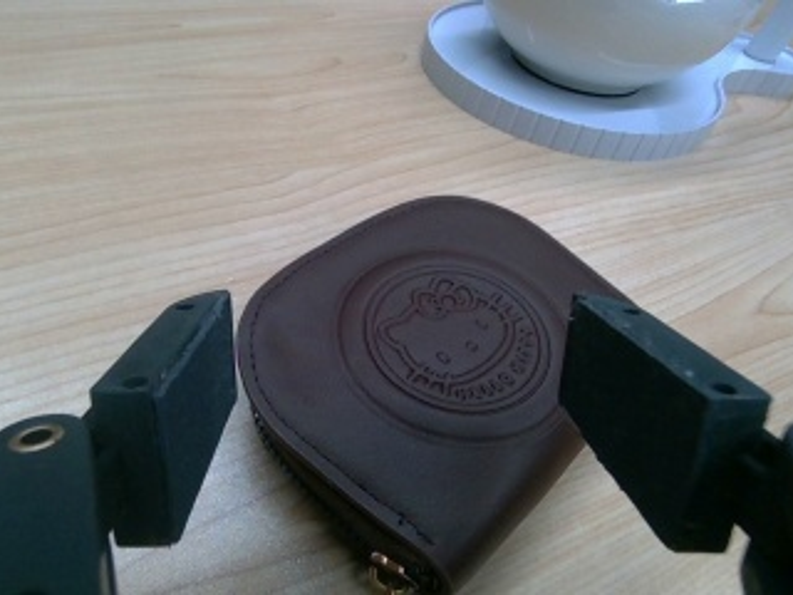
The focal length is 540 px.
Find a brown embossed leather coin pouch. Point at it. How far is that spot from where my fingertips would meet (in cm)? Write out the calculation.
Where the fingertips would meet: pixel (393, 333), depth ~ 11.4 cm
Brown embossed leather coin pouch: pixel (402, 328), depth ~ 14.1 cm
Ahead = object depth - fingertip depth = 14.1 - 11.4 = 2.7 cm
Right of the fingertips ~ 0.5 cm
Down from the fingertips ~ 0.1 cm
Distance = sqrt(ahead**2 + right**2 + down**2) = sqrt(2.7**2 + 0.5**2 + 0.1**2) = 2.7 cm
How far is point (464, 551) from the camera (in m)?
0.110
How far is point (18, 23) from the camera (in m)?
0.284
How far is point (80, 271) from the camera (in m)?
0.176
